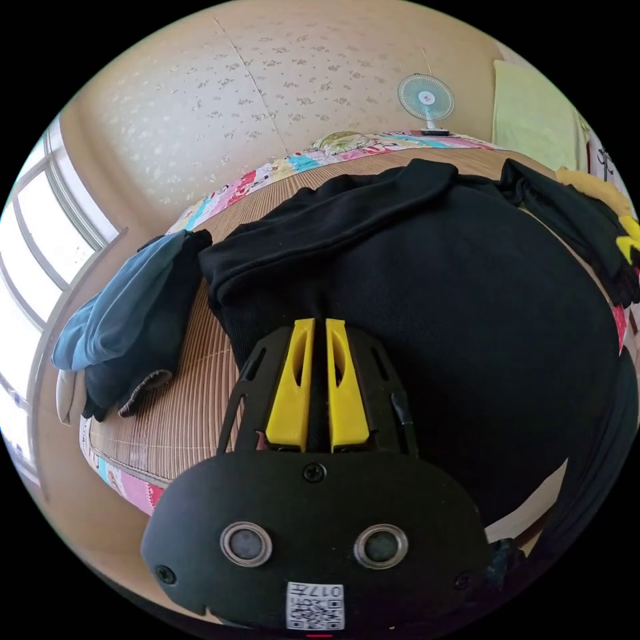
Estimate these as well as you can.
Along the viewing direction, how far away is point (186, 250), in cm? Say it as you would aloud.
Twenty-seven centimetres.
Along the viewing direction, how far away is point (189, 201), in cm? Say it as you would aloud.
One hundred five centimetres.
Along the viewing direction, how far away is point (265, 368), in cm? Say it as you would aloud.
Nine centimetres.
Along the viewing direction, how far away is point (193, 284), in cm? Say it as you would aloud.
Twenty-six centimetres.
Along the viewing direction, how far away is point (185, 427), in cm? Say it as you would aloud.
Fourteen centimetres.
